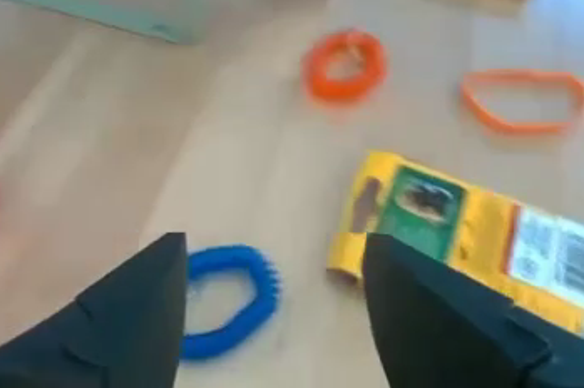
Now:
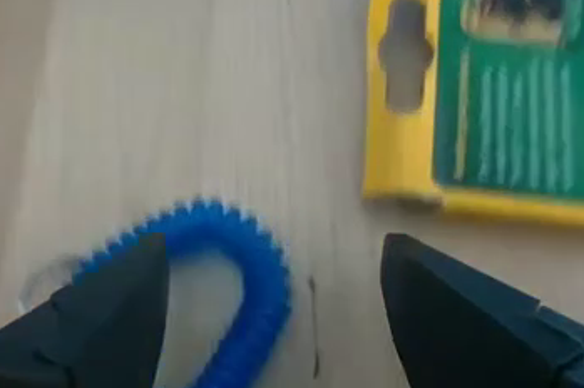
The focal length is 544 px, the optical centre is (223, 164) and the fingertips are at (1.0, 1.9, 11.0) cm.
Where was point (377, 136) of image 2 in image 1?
[341, 241]
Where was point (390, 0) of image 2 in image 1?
[365, 178]
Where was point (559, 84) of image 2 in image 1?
[432, 242]
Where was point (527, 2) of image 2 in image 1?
[429, 200]
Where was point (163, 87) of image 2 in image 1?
[239, 187]
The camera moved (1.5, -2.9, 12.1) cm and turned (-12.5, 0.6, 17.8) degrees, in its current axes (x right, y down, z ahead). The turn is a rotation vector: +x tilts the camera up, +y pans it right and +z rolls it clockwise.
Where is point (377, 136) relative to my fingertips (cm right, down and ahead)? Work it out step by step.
Same point in image 1: (341, 241)
Lens distortion: small
Corrected for the turn = (341, 241) rotated by (12.5, -0.6, -17.8) degrees = (335, 85)
Shift in y = 85 - 136 = -51 px
Pixels from centre = 85 - 164 = -79 px
Depth = (focal length · move down - pixels from centre · move ahead) / shift = (544 · (-2.9) - (-79) · 12.1) / (-51) = (-1577.6 - (-955.9)) / (-51) = -621.7 / (-51) = 12.2 cm
Right of the camera = (x - centre x) · depth / focal length = (377 - 223) · 12.2 / 544 = 3.5 cm
Down from the camera = (y - centre y) · depth / focal length = (136 - 164) · 12.2 / 544 = -0.6 cm
From the fingertips = (right, down, depth) - fingertips = (3.5, -0.6, 12.2) - (1.0, 1.9, 11.0) = (2.5, -2.5, 1.2) cm
Is that point where the fingertips would close? no
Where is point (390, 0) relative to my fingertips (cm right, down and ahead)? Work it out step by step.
Same point in image 1: (365, 178)
Lens distortion: small
Corrected for the turn = (365, 178) rotated by (12.5, -0.6, -17.8) degrees = (342, 15)
Shift in x = 342 - 390 = -48 px
Pixels from centre = 342 - 223 = 119 px
Depth = (focal length · move right - pixels from centre · move ahead) / shift = (544 · 1.5 - 119 · 12.1) / (-48) = (816 - 1439.9) / (-48) = -623.9 / (-48) = 13.0 cm
Right of the camera = (x - centre x) · depth / focal length = (390 - 223) · 13.0 / 544 = 4.0 cm
Down from the camera = (y - centre y) · depth / focal length = (0 - 164) · 13.0 / 544 = -3.9 cm
From the fingertips = (right, down, depth) - fingertips = (4.0, -3.9, 13.0) - (1.0, 1.9, 11.0) = (3.0, -5.8, 2.0) cm
Is that point where the fingertips would close? no
